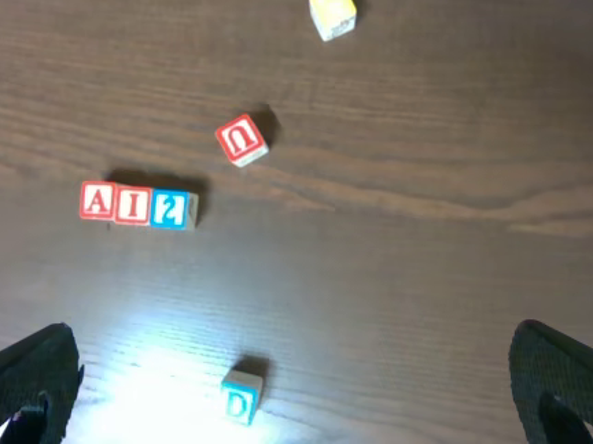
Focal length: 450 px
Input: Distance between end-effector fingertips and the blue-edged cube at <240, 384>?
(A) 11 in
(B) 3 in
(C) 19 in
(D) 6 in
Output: (A)
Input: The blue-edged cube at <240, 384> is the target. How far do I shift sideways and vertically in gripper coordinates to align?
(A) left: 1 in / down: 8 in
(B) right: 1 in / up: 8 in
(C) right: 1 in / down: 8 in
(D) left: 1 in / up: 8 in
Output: (A)
